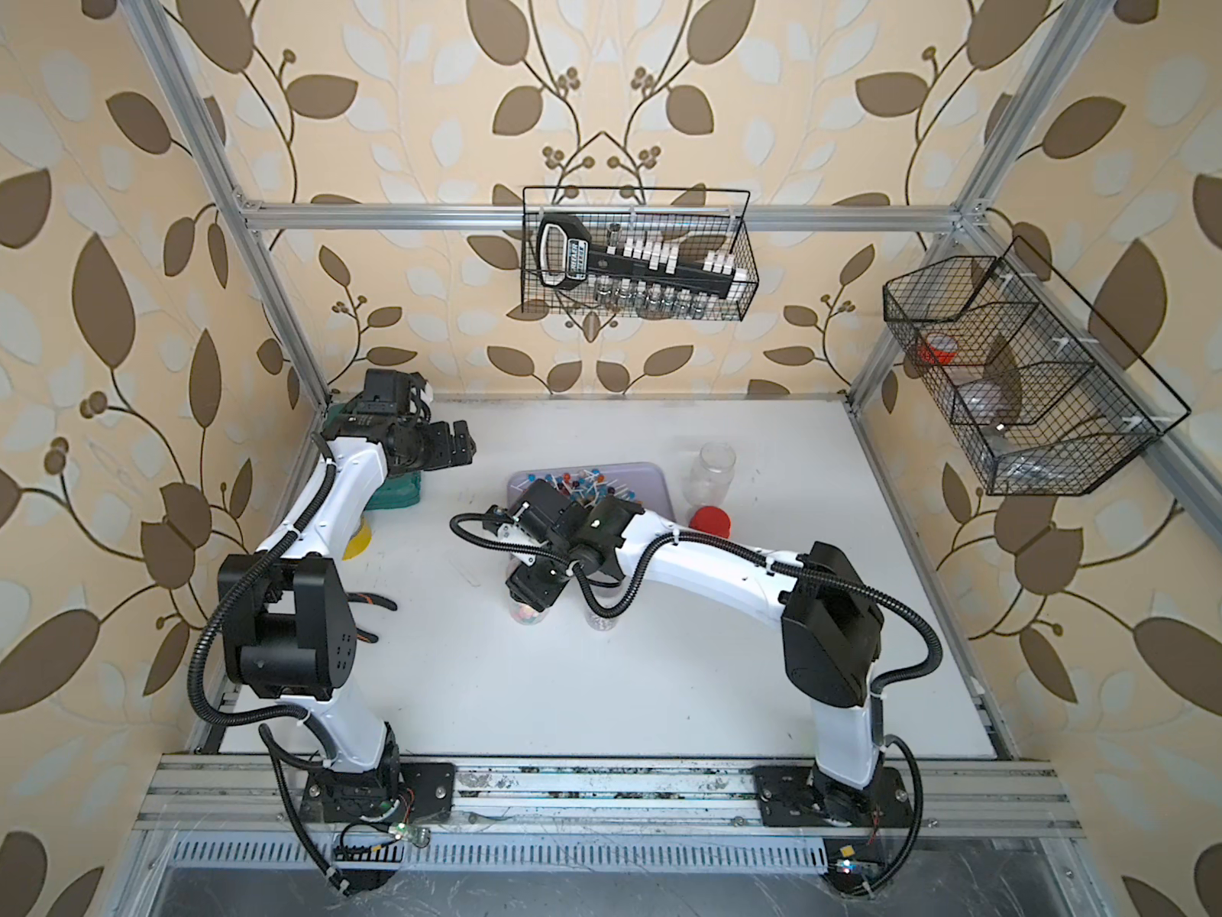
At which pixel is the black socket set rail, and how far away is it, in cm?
(565, 257), 87.6 cm
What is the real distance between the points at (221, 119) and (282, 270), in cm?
25.0
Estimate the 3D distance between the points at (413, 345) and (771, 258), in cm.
70.4
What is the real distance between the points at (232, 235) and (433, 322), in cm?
36.2
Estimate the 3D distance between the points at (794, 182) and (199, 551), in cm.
109.8
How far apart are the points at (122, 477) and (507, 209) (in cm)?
66.5
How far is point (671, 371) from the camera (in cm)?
120.9
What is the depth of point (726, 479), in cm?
99.5
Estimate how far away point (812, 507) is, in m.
1.052
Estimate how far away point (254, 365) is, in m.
1.033
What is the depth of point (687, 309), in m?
0.901
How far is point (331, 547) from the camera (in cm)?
51.2
